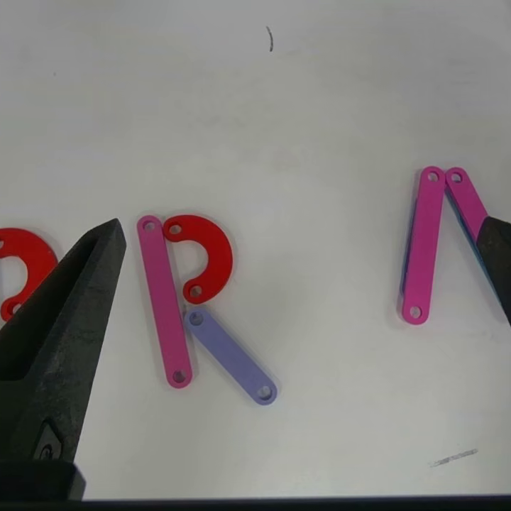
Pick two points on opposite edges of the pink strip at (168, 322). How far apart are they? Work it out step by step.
Physical size ~ 13.1 cm
Endpoints: (147, 216), (181, 387)
Size in pixels = sqrt((181 - 147)**2 + (387 - 216)**2) = 174 px
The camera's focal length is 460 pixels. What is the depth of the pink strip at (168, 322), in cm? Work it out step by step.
Depth = focal length * physical size / size in pixels = 460 * 13.1 / 174 = 34.6 cm
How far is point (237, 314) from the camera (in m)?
0.34
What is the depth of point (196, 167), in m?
0.37
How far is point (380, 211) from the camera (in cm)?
37.7
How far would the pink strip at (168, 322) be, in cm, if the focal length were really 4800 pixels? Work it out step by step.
Depth = focal length * physical size / size in pixels = 4800 * 13.1 / 174 = 361.4 cm
